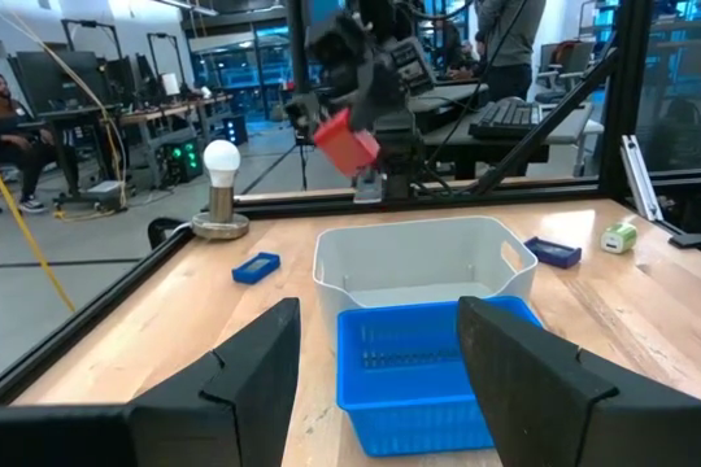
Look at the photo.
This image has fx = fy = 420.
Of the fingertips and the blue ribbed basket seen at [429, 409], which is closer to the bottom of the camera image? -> the blue ribbed basket seen at [429, 409]
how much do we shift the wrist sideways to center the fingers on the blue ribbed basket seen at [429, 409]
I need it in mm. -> right: 44
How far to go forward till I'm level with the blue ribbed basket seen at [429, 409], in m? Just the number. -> 0.104
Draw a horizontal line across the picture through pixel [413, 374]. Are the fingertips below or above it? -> above
